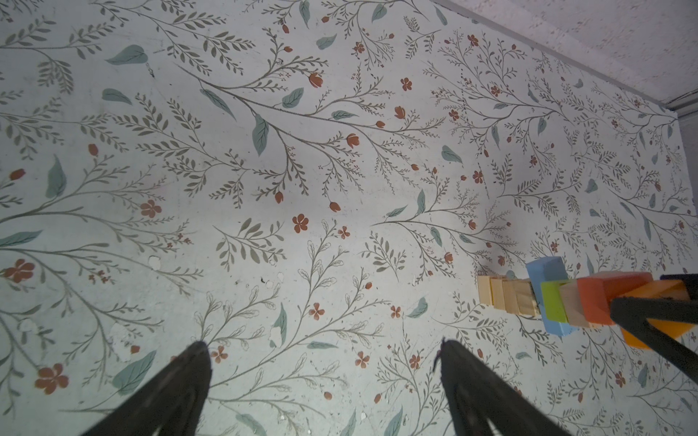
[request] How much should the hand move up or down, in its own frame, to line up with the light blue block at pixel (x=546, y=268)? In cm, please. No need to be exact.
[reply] down: 5 cm
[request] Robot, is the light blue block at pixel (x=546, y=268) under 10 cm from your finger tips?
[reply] no
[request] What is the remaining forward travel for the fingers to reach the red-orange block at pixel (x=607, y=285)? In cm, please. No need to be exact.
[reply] 7 cm
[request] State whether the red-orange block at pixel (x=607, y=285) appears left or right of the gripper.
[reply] right
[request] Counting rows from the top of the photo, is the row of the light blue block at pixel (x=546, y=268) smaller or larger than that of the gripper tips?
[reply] smaller
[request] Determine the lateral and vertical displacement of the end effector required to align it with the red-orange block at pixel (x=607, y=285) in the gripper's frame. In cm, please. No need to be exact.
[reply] right: 20 cm, down: 3 cm
